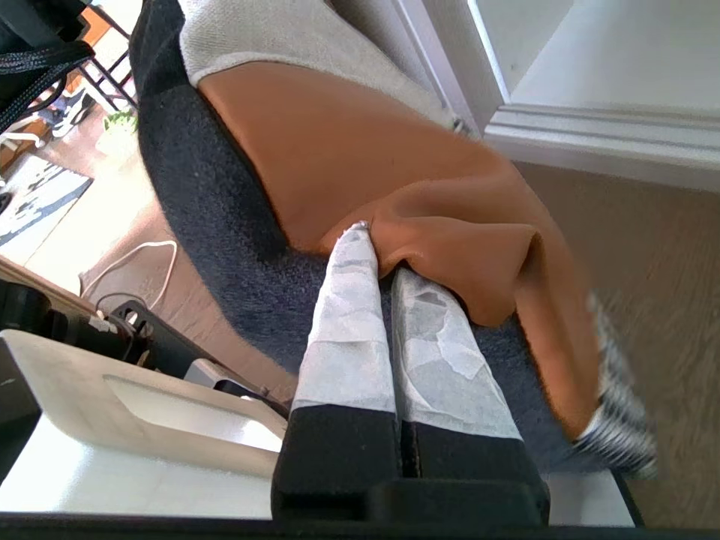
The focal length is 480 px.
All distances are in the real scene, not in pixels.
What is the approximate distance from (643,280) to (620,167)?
0.669 feet

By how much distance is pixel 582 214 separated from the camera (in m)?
0.919

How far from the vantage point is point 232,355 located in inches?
45.26

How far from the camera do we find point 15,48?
1.005ft

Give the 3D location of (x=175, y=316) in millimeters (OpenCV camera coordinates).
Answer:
(-529, 132, 1358)

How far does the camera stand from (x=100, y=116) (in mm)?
2630

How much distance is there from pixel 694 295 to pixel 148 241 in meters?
1.553

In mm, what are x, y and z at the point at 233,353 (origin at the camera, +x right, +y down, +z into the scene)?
(-307, 202, 1158)

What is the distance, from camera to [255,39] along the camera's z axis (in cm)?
23.8

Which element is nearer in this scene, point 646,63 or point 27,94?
point 27,94

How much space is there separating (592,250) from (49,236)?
7.340ft

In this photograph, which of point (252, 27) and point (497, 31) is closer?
point (252, 27)

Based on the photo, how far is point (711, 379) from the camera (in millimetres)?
688

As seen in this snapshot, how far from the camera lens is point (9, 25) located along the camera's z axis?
298mm

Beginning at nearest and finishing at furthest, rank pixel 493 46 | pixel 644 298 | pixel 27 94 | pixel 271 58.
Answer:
pixel 271 58 < pixel 27 94 < pixel 644 298 < pixel 493 46

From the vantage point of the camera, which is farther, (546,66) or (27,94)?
(546,66)

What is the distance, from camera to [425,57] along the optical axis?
2.900 feet

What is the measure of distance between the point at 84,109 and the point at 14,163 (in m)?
0.706

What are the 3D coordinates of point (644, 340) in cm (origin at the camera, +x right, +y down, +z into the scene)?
(43.3, 10.7, 75.4)

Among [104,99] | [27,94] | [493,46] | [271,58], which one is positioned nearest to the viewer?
[271,58]

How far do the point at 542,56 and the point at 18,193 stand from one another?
111.67 inches

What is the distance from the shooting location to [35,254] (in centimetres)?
211.4

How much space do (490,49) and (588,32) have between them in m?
0.249
